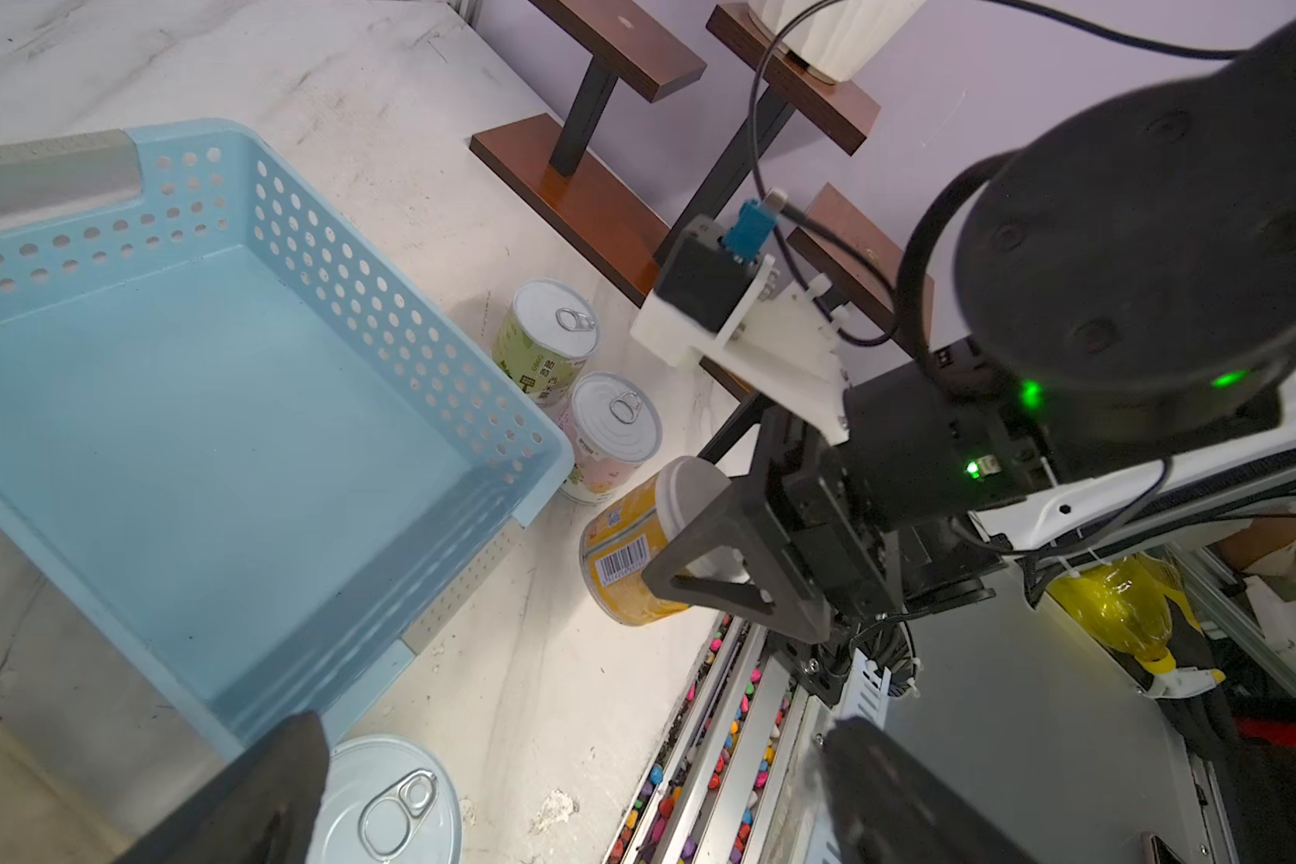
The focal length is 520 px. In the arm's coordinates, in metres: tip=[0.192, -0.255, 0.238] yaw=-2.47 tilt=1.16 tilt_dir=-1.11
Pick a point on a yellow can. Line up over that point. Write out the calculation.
Yellow can: at (383, 820)
Where the gripper would land: (411, 816)
Error right in the image: about -0.011 m
Error up in the image: about -0.001 m
Image right, in the arm's axes = (cos(yaw), sin(yaw)) = (cos(-2.47), sin(-2.47)) = (-0.783, -0.622)
Image up, in the arm's axes = (-sin(yaw), cos(yaw)) = (0.622, -0.783)
Move = error right * image right + error up * image up = -0.011 * (-0.783, -0.622) + (-0.001) * (0.622, -0.783) = (0.008, 0.008) m
Goal = tip + move = (0.192, -0.255) + (0.008, 0.008) = (0.200, -0.247) m
Length of the move = sqrt(0.008^2 + 0.008^2) = 0.011 m
Already lined up (within 0.02 m)? 0.011 < 0.02, so yes
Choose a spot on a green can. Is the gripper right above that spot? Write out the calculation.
Green can: at (551, 332)
Where the gripper would land: (411, 816)
Error right in the image: about 0.048 m
Error up in the image: about 0.290 m
Image right, in the arm's axes = (cos(yaw), sin(yaw)) = (cos(-2.47), sin(-2.47)) = (-0.783, -0.622)
Image up, in the arm's axes = (-sin(yaw), cos(yaw)) = (0.622, -0.783)
Move = error right * image right + error up * image up = 0.048 * (-0.783, -0.622) + 0.290 * (0.622, -0.783) = (0.143, -0.257) m
Goal = tip + move = (0.192, -0.255) + (0.143, -0.257) = (0.335, -0.512) m
Length of the move = sqrt(0.143^2 + (-0.257)^2) = 0.294 m
Lined up (within 0.02 m)? 0.294 >= 0.02, so no
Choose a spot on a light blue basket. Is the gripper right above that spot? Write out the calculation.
Light blue basket: at (373, 316)
Where the gripper would land: (411, 816)
Error right in the image: about -0.073 m
Error up in the image: about 0.260 m
Image right, in the arm's axes = (cos(yaw), sin(yaw)) = (cos(-2.47), sin(-2.47)) = (-0.783, -0.622)
Image up, in the arm's axes = (-sin(yaw), cos(yaw)) = (0.622, -0.783)
Move = error right * image right + error up * image up = -0.073 * (-0.783, -0.622) + 0.260 * (0.622, -0.783) = (0.219, -0.158) m
Goal = tip + move = (0.192, -0.255) + (0.219, -0.158) = (0.411, -0.413) m
Length of the move = sqrt(0.219^2 + (-0.158)^2) = 0.270 m
Lined up (within 0.02 m)? 0.270 >= 0.02, so no
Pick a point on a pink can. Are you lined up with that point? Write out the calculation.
Pink can: at (610, 436)
Where the gripper would land: (411, 816)
Error right in the image: about 0.098 m
Error up in the image: about 0.215 m
Image right, in the arm's axes = (cos(yaw), sin(yaw)) = (cos(-2.47), sin(-2.47)) = (-0.783, -0.622)
Image up, in the arm's axes = (-sin(yaw), cos(yaw)) = (0.622, -0.783)
Move = error right * image right + error up * image up = 0.098 * (-0.783, -0.622) + 0.215 * (0.622, -0.783) = (0.057, -0.229) m
Goal = tip + move = (0.192, -0.255) + (0.057, -0.229) = (0.249, -0.484) m
Length of the move = sqrt(0.057^2 + (-0.229)^2) = 0.236 m
Lined up (within 0.02 m)? 0.236 >= 0.02, so no
